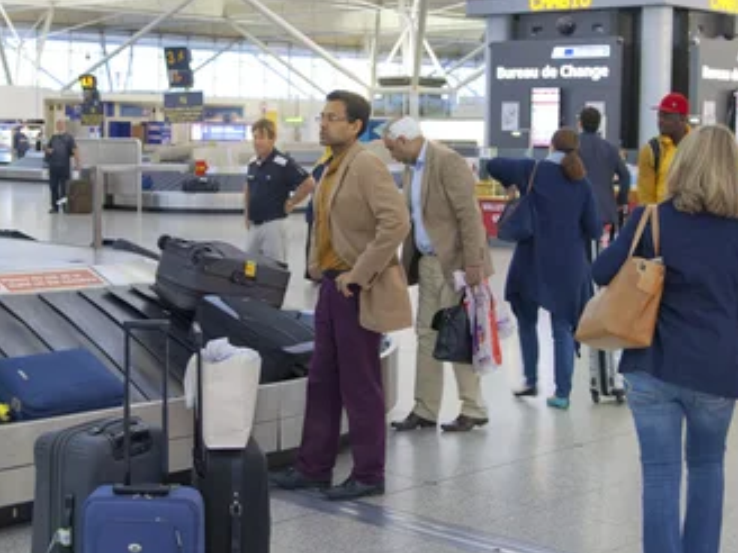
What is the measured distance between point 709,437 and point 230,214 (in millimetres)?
24834

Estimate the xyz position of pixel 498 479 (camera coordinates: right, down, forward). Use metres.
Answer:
(0.62, 0.98, 7.02)

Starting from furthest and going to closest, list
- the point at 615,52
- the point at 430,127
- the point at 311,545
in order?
the point at 430,127 → the point at 615,52 → the point at 311,545

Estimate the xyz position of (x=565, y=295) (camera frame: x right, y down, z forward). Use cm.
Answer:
(120, 12, 892)

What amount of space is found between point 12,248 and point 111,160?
21445 millimetres

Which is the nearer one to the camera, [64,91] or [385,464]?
[385,464]

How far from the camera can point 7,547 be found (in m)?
5.63

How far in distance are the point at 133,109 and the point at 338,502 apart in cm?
4474

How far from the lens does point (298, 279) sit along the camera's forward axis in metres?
16.3

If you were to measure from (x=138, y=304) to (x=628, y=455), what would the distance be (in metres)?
2.73

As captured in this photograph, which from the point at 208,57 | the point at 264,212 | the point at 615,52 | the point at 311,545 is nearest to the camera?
the point at 311,545

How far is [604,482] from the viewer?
7.01m

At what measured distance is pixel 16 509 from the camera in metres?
5.93

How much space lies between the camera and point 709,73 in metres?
20.5

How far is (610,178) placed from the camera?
39.3 feet

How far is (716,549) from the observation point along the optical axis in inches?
197

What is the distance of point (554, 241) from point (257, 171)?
13.6ft

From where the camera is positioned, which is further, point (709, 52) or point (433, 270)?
point (709, 52)

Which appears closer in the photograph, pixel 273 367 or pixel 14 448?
pixel 14 448

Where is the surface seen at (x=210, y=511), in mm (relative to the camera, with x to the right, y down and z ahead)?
(-533, 791, 4867)

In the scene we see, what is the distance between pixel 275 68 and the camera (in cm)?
7865

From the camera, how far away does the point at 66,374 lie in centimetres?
631

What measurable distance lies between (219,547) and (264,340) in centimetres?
270
